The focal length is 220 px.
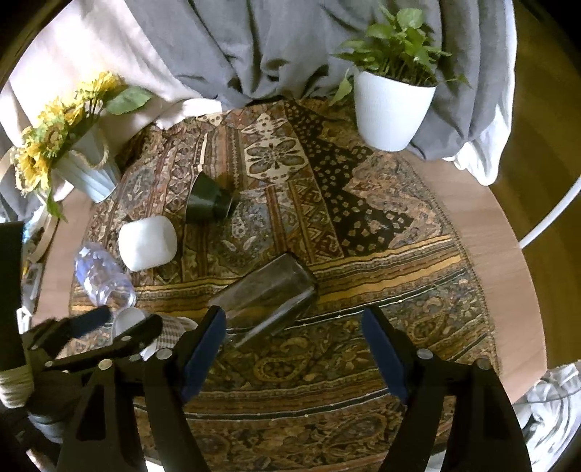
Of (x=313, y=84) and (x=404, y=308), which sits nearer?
(x=404, y=308)

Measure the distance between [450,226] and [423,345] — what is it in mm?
182

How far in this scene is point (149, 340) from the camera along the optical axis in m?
0.12

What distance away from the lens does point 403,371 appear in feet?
0.21

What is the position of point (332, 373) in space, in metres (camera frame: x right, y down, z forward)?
(0.040, 0.128, 0.203)

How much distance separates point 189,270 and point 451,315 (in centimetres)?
33.9

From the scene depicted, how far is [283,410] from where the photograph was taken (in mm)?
186

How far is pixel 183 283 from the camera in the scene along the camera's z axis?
26.0cm

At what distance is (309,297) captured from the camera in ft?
0.62

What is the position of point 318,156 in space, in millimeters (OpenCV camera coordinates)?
(42, -157, 356)

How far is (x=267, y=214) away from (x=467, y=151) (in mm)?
412

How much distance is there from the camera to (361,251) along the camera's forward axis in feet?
0.88

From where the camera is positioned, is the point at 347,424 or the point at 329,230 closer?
the point at 347,424

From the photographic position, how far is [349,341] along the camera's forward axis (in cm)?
21.8

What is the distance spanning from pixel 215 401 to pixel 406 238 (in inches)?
12.06

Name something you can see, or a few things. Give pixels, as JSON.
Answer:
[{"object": "cup", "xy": [131, 320]}, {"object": "glass", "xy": [265, 298]}]

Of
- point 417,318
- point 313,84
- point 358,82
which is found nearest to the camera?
point 417,318

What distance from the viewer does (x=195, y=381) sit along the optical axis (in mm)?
68
